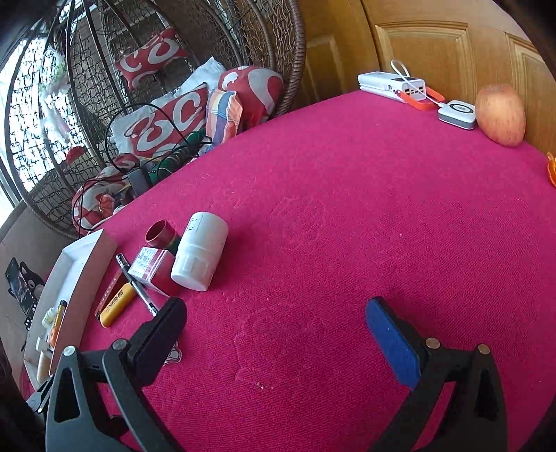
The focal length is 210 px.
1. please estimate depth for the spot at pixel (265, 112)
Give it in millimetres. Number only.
376
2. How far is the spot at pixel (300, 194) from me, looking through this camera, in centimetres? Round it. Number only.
20
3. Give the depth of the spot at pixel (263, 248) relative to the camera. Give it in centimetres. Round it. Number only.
17
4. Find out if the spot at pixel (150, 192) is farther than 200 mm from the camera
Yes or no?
Yes
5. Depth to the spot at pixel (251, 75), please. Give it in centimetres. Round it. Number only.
34
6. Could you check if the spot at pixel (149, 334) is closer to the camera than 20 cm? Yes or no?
Yes
